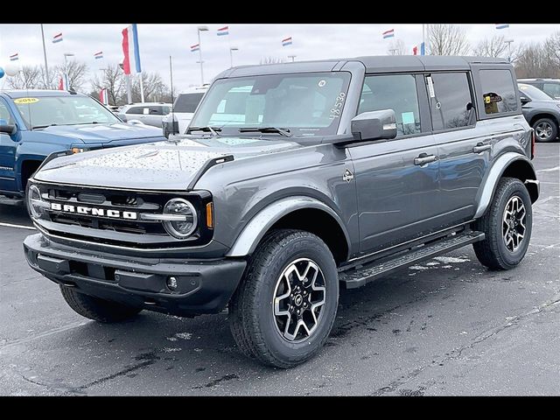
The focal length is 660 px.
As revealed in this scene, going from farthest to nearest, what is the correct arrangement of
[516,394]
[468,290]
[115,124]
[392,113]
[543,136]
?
[543,136], [115,124], [468,290], [392,113], [516,394]

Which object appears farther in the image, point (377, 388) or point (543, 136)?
point (543, 136)

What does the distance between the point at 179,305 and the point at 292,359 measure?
79cm

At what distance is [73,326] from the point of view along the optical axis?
16.3 feet

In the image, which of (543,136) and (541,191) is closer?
(541,191)

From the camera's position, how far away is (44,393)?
3783mm

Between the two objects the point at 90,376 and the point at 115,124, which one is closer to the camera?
the point at 90,376

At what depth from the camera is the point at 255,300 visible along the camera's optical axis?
3.74 meters

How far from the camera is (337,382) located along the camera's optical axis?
149 inches

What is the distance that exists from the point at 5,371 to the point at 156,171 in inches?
63.5

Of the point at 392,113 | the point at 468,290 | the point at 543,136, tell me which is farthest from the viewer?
the point at 543,136

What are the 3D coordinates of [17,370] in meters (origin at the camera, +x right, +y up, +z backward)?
(-1.63, -1.00, -4.13)

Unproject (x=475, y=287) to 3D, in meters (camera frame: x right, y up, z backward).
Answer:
(1.65, -0.65, -5.62)

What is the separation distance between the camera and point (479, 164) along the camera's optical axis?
5.65 meters

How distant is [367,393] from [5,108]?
7829 millimetres

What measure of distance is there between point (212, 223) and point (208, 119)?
191 centimetres

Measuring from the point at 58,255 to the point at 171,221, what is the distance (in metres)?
0.89

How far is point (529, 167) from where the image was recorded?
6.31 meters

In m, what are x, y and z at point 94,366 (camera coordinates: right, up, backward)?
(-1.16, -0.98, -4.17)

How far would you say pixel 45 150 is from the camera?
871 cm

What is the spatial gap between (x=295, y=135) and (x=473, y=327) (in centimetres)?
183

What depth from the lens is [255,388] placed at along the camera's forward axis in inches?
148

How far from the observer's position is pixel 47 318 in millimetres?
5176
